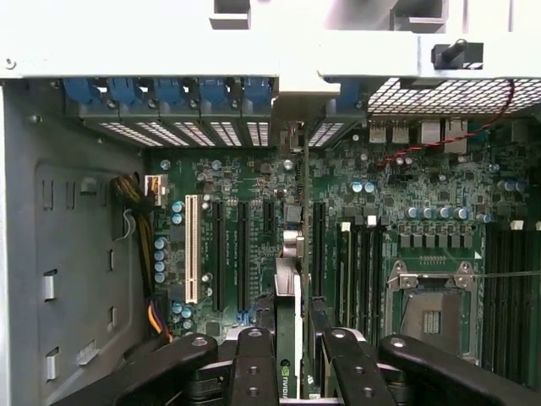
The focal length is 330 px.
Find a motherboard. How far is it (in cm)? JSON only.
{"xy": [421, 237], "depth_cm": 26.6}
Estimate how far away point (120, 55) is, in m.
0.121
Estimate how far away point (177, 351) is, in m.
0.093
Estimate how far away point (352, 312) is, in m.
0.273
